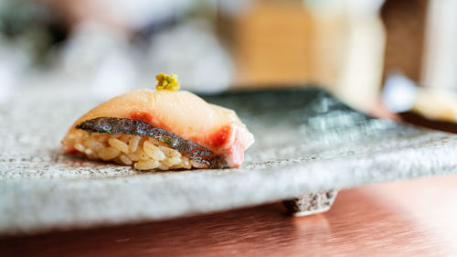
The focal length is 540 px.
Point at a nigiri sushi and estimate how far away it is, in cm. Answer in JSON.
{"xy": [160, 130], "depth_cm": 18.7}
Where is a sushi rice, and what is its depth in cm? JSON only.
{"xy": [131, 150], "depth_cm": 18.8}
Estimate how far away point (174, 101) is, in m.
0.193
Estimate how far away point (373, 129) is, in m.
0.230
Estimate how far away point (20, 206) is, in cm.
13.8
